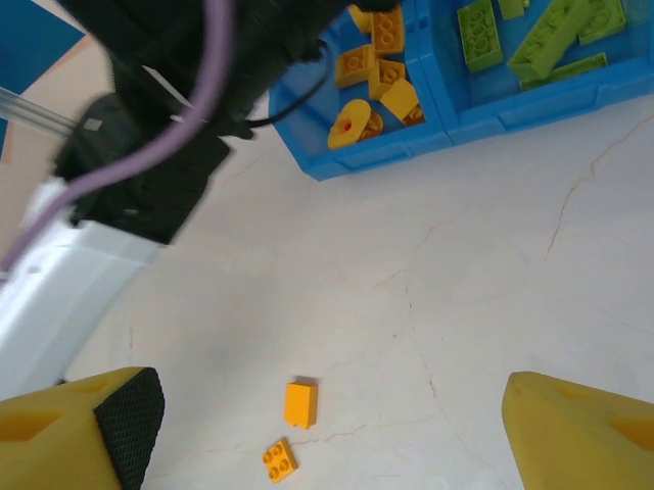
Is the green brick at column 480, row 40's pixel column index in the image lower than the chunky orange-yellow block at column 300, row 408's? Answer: No.
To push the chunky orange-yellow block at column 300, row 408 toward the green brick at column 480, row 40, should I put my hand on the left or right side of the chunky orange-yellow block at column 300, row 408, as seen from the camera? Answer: Left.
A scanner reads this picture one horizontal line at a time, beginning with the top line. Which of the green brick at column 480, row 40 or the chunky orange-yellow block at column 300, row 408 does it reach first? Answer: The green brick.
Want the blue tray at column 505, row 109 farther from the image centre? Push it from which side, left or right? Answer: Left.
